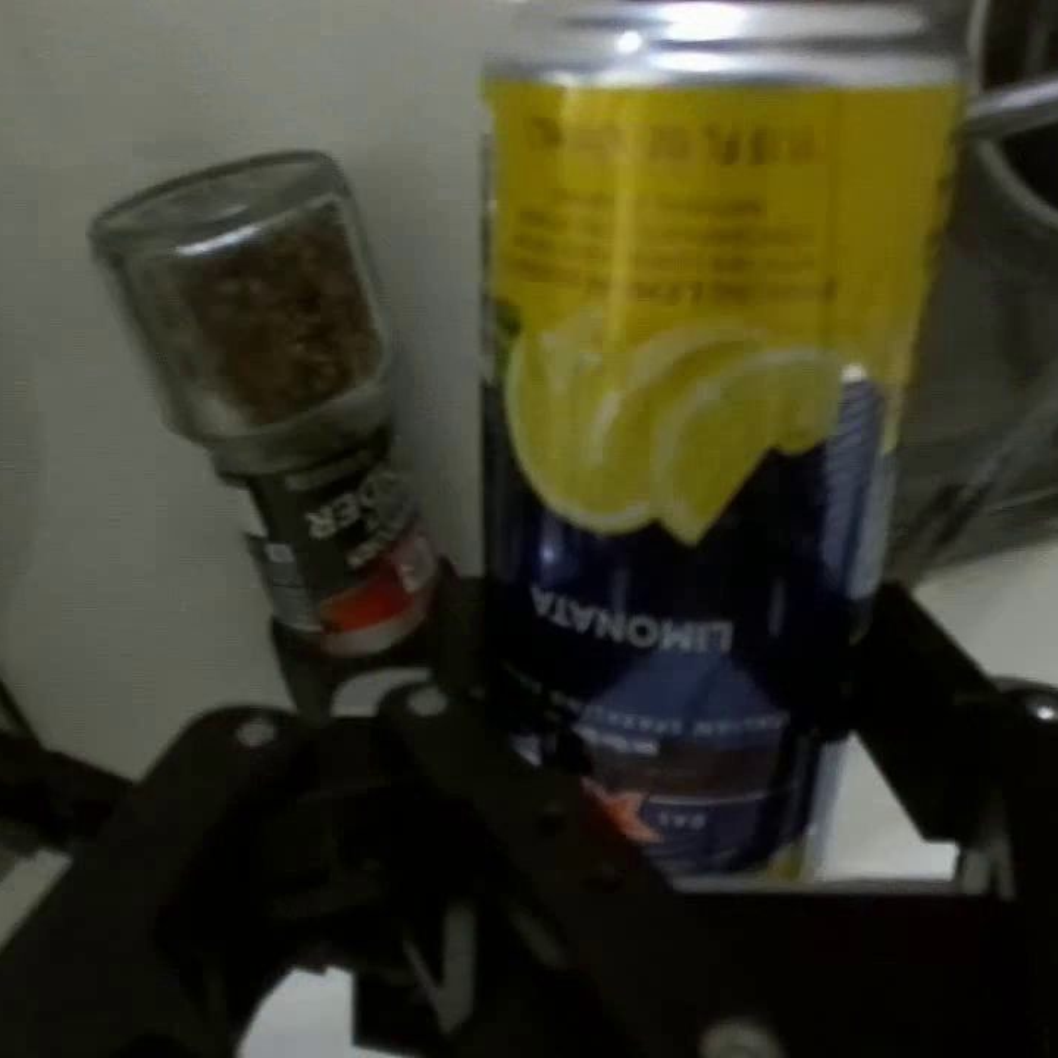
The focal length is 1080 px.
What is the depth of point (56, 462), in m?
0.221
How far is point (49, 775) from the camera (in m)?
0.143
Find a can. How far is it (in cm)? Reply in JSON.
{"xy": [719, 137], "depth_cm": 10.9}
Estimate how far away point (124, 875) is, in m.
0.093
